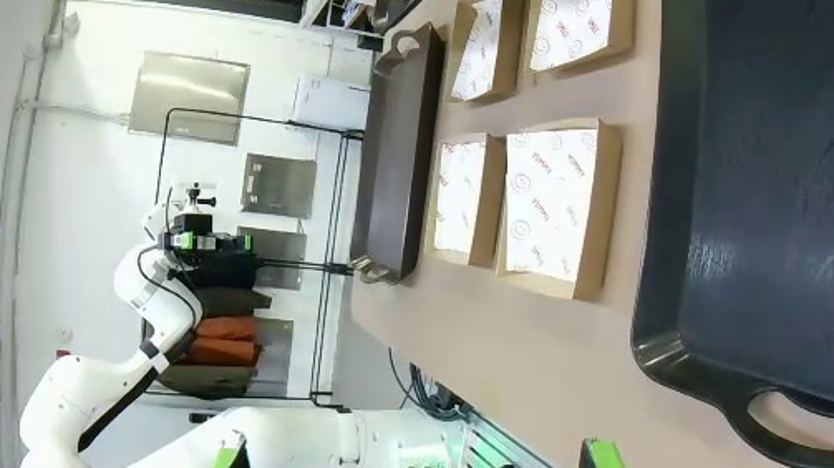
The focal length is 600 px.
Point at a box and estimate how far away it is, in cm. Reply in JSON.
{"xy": [582, 259], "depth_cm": 46.3}
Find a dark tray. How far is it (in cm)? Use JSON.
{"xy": [785, 282], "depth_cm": 29.6}
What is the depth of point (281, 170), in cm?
426.7
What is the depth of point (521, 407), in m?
0.564
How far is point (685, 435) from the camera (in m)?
0.366
